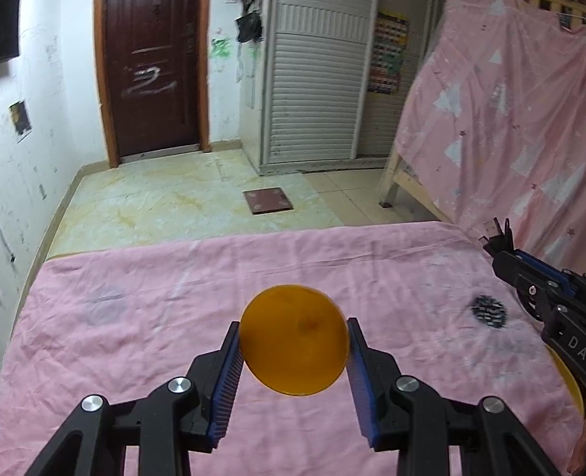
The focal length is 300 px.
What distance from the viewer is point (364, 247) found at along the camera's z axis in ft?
1.119

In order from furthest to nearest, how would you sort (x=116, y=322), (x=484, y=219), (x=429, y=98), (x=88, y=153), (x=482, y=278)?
(x=88, y=153) → (x=429, y=98) → (x=484, y=219) → (x=482, y=278) → (x=116, y=322)

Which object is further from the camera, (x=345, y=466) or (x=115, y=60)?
(x=115, y=60)

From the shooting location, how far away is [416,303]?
0.286 meters

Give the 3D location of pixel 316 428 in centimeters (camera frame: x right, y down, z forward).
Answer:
(1.7, 13.8, 18.3)

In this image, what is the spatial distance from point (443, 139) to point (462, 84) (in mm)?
332

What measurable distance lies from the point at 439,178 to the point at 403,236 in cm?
129.0

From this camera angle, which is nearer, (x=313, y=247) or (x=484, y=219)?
(x=313, y=247)

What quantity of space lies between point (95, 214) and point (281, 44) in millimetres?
1630

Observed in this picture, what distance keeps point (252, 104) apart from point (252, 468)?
2.151m

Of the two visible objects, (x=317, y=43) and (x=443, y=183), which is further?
(x=317, y=43)

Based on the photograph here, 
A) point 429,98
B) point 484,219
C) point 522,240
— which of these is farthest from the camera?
point 429,98

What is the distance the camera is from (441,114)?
1.353 m

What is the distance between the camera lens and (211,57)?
1989 mm

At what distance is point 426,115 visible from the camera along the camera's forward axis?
1.450m

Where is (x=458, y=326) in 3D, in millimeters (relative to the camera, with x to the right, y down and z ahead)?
(172, 90, 265)

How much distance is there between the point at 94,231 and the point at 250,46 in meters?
1.578

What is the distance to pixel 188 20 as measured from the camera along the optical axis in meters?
1.820

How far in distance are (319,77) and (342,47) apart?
284mm

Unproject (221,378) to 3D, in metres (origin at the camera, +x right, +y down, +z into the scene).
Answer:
(-0.022, 0.043, 0.082)

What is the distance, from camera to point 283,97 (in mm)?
1834

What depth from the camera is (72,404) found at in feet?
0.532

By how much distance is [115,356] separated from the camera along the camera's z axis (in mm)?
209
